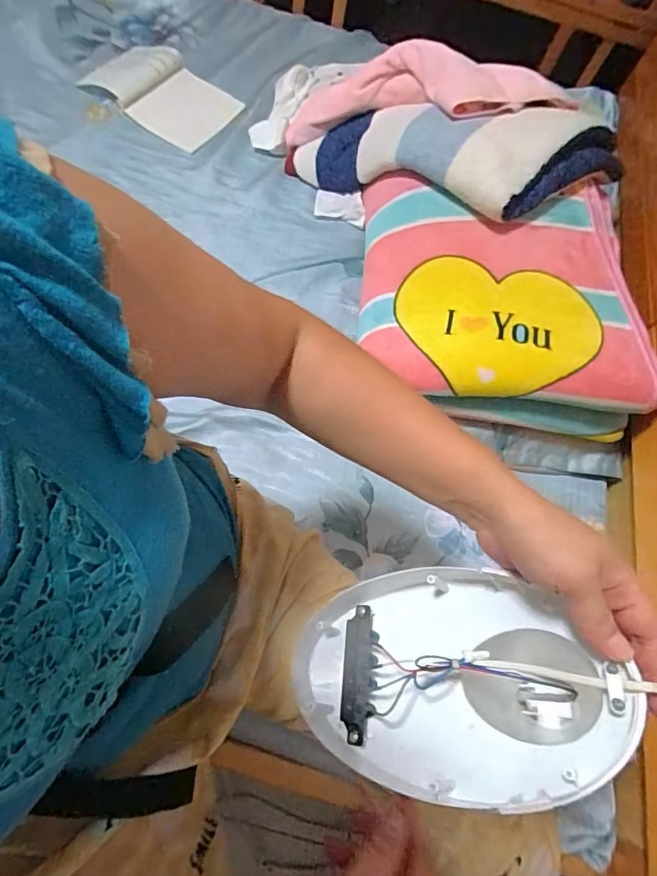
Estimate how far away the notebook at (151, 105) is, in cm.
98.6
